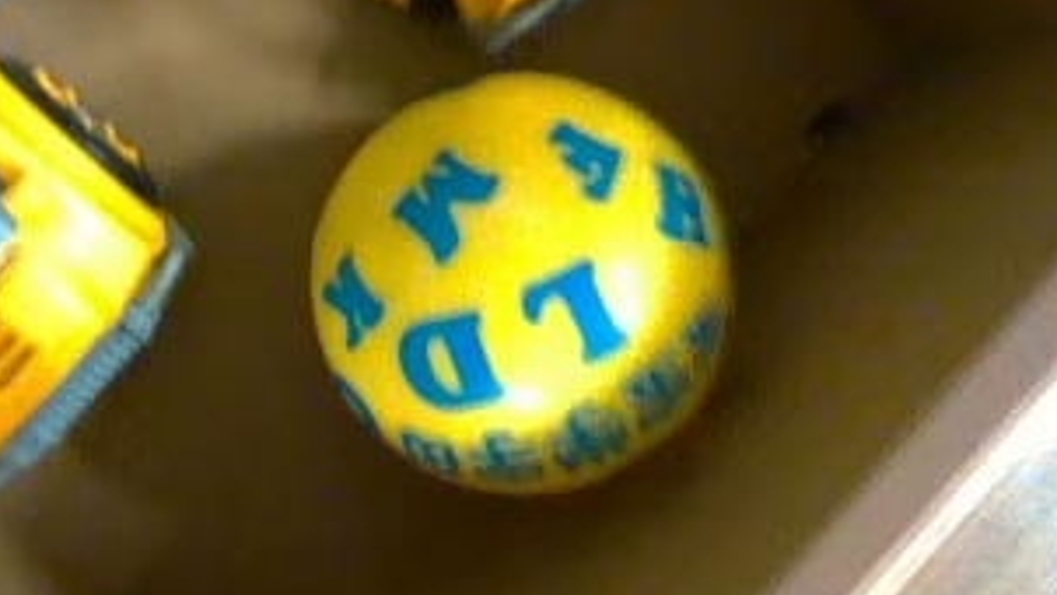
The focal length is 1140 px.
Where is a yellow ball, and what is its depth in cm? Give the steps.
Location: (523, 232)
Endpoints: (313, 283), (729, 283)
Size in pixels = 729 − 313 = 416 px
Actual size ≈ 6.2 cm
Distance = focal length × actual size / size in pixels = 1140 × 6.2 / 416 = 17.0 cm
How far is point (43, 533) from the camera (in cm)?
20.8
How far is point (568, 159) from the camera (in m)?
0.160
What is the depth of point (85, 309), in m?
0.161
